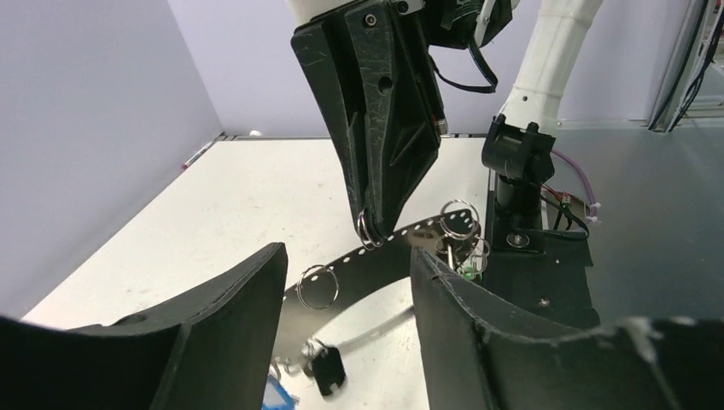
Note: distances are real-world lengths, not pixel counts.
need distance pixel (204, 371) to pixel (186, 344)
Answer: The distance is about 0.011 metres.
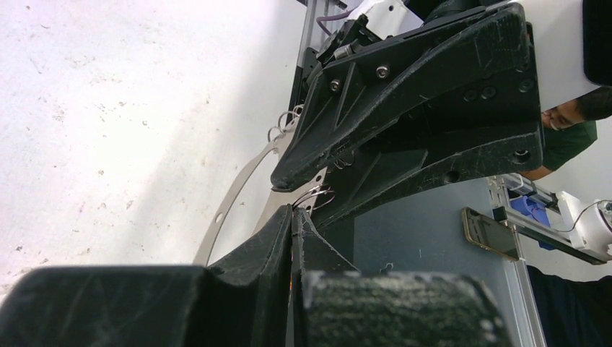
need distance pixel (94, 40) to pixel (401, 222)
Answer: The distance is about 0.506 metres.
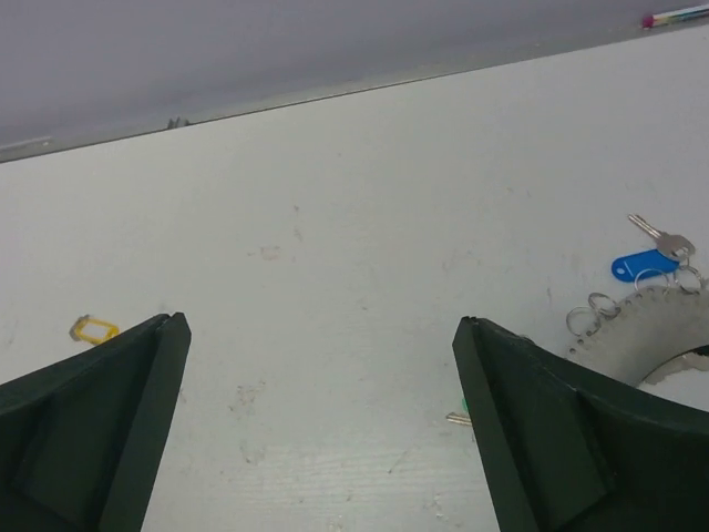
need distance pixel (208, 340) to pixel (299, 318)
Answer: The distance is about 0.091 metres.
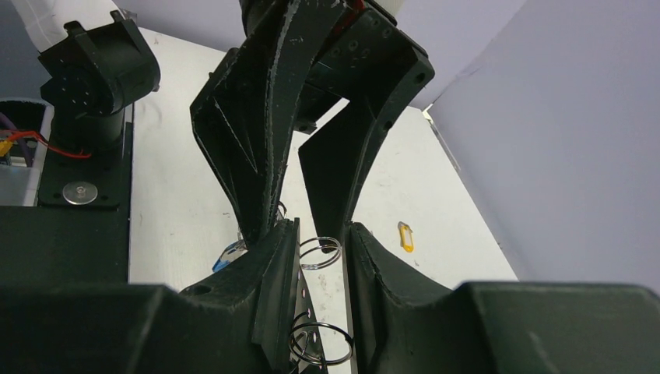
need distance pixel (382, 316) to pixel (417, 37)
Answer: The distance is about 0.812 metres.
